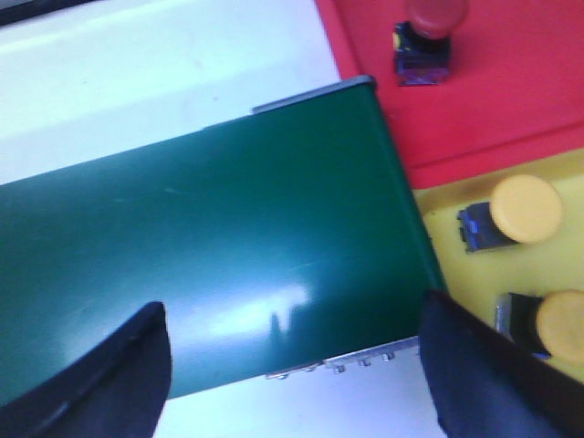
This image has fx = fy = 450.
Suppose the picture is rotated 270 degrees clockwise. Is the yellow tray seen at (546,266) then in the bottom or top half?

Top

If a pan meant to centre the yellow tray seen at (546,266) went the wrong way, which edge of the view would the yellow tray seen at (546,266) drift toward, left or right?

Right

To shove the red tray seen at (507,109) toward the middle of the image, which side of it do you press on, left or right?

Right

